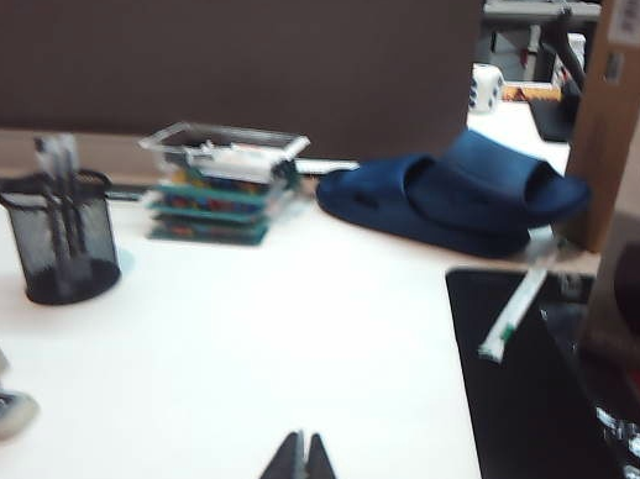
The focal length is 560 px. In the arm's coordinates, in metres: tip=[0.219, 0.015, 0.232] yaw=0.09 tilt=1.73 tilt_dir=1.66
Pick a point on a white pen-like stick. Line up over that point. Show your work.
White pen-like stick: at (513, 314)
Where the gripper would land: below the image
Error right in the image: about 0.146 m
Error up in the image: about 0.363 m
Image right, in the arm's axes = (cos(yaw), sin(yaw)) = (cos(0.09), sin(0.09)) = (0.996, 0.090)
Image up, in the arm's axes = (-sin(yaw), cos(yaw)) = (-0.090, 0.996)
Move = error right * image right + error up * image up = 0.146 * (0.996, 0.090) + 0.363 * (-0.090, 0.996) = (0.113, 0.375) m
Goal = tip + move = (0.219, 0.015) + (0.113, 0.375) = (0.332, 0.390) m
Length of the move = sqrt(0.113^2 + 0.375^2) = 0.392 m
Lined up already (within 0.02 m)? 0.392 >= 0.02, so no
